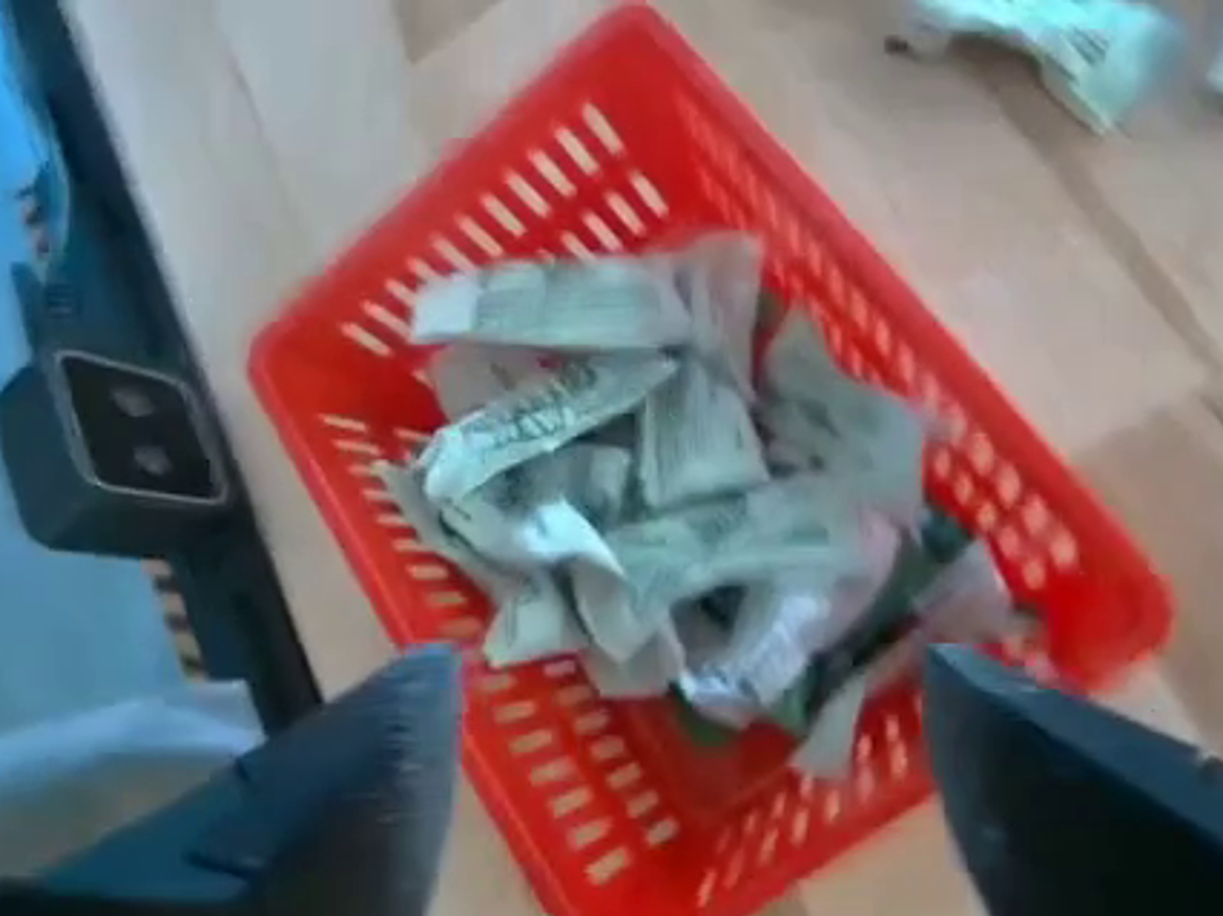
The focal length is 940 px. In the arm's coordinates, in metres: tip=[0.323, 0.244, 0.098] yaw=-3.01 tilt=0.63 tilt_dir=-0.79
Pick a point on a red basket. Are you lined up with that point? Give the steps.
Red basket: at (667, 834)
Where the gripper would land if it went straight down: (840, 664)
Error right in the image ≈ -0.040 m
Error up in the image ≈ -0.037 m
Image right, in the arm's axes = (cos(yaw), sin(yaw)) = (cos(-3.01), sin(-3.01)) = (-0.991, -0.131)
Image up, in the arm's axes = (-sin(yaw), cos(yaw)) = (0.131, -0.991)
Move = error right × image right + error up × image up = -0.040 × (-0.991, -0.131) + (-0.037) × (0.131, -0.991) = (0.035, 0.042) m
New position = tip + move = (0.323, 0.244) + (0.035, 0.042) = (0.358, 0.286) m
Length of the move = √(0.035² + 0.042²) = 0.055 m
Lined up (within 0.02 m)? 0.055 ≥ 0.02, so no
